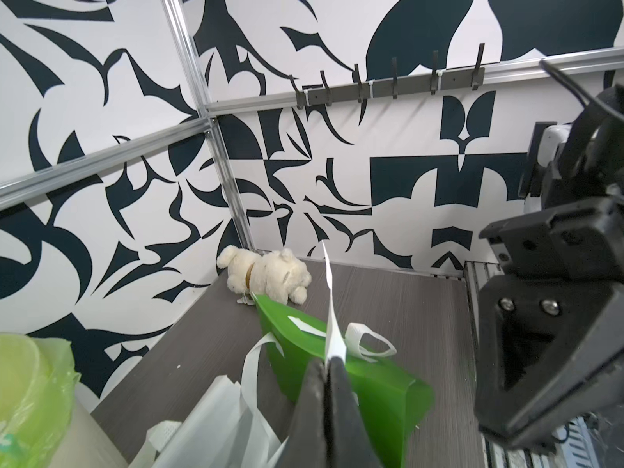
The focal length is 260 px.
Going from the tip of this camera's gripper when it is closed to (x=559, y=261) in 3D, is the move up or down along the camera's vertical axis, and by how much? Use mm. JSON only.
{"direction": "up", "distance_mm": 35}

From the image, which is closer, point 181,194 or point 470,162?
point 470,162

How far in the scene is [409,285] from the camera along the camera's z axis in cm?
68.7

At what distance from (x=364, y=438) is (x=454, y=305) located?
25.49 inches

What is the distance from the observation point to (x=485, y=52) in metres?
0.483

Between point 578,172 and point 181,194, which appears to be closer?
point 578,172

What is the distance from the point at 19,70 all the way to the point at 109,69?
5.85 inches

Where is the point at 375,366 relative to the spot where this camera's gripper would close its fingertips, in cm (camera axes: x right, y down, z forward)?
(6.4, 8.2, 18.0)

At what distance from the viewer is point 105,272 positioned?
595mm

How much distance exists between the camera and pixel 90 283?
0.570 meters

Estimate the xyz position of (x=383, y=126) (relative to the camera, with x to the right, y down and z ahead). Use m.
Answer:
(0.175, -0.246, 0.622)

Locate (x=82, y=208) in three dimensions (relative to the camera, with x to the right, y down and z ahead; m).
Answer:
(-0.462, -0.050, 0.545)

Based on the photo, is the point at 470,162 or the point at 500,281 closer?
the point at 500,281

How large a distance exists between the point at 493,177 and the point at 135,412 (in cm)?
88.9

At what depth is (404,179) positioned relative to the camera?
669mm

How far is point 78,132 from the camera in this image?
523 mm

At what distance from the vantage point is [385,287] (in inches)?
27.40

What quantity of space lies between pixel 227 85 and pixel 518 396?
0.832m

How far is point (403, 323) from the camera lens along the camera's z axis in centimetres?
59.7

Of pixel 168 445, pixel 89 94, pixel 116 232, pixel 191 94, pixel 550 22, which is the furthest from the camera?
pixel 191 94

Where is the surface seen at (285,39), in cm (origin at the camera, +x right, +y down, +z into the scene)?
(-6.1, -43.1, 60.8)

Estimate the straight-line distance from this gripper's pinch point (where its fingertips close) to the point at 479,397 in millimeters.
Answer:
79

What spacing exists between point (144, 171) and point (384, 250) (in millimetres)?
680

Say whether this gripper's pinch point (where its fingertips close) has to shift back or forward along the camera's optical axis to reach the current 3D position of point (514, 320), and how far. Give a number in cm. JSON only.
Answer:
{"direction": "forward", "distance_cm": 4.0}

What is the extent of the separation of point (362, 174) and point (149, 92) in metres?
0.566

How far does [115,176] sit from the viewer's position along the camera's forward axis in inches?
23.41

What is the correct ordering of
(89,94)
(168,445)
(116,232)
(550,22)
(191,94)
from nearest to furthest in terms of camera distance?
(168,445) → (550,22) → (89,94) → (116,232) → (191,94)
